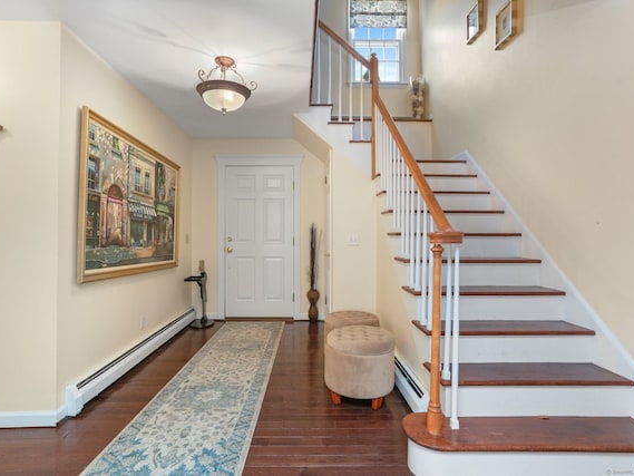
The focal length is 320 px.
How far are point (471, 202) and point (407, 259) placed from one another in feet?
3.84

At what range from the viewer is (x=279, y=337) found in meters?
3.51

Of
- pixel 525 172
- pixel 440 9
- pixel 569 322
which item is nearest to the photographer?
pixel 569 322

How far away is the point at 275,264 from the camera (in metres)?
4.22

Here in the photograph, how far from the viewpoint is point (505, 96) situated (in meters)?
2.70

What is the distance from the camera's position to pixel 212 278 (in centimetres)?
421

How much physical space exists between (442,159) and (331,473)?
133 inches

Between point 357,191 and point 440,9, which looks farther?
point 440,9

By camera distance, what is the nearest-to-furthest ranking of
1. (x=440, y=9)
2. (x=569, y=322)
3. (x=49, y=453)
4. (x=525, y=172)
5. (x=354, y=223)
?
(x=49, y=453), (x=569, y=322), (x=525, y=172), (x=354, y=223), (x=440, y=9)

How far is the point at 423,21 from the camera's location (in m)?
4.52

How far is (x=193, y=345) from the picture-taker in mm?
3261

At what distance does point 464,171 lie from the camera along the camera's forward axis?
130 inches

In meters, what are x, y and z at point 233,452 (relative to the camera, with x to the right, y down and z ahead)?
(-0.44, 1.13, 1.66)

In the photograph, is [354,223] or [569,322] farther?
[354,223]

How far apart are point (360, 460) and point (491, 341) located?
3.27ft

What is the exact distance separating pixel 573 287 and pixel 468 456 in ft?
4.30

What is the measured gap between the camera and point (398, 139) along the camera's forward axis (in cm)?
243

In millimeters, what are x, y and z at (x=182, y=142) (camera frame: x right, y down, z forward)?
(-1654, -1175, 3835)

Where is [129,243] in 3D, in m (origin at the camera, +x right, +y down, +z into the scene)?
(-1.60, 0.05, 2.67)

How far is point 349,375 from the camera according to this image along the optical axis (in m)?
2.08

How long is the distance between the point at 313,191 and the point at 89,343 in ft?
9.50

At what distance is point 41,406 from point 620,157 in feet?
11.7
